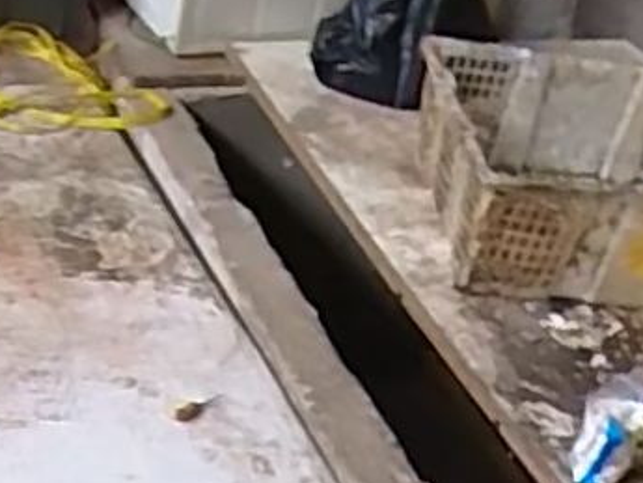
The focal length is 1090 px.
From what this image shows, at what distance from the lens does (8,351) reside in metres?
1.063

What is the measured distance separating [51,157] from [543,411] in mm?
694

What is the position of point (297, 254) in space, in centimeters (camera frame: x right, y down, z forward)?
(-3.7, 2.0, 163.1)

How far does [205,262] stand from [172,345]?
0.166m

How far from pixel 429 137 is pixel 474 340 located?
1.081 feet

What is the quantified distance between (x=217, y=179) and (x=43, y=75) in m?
0.377

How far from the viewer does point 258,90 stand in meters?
1.547

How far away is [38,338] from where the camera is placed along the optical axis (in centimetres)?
109.2

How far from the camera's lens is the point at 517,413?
1090mm

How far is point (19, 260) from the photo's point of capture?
119.5 cm

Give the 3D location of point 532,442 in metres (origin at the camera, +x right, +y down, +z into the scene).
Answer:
(0.204, 0.196, 1.062)

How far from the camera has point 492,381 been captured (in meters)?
1.135

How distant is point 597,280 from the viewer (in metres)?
1.270

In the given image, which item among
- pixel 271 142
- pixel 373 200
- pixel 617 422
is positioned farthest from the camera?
pixel 271 142

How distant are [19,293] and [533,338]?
56.0 centimetres

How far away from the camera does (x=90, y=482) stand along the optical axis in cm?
93.6

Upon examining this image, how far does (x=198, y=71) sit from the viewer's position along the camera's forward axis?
5.255ft

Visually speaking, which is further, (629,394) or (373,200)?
(373,200)

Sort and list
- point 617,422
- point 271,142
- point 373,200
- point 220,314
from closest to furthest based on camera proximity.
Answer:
point 617,422 → point 220,314 → point 373,200 → point 271,142

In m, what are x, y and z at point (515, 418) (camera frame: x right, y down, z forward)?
(0.192, 0.176, 1.086)

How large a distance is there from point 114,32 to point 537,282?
2.739 feet
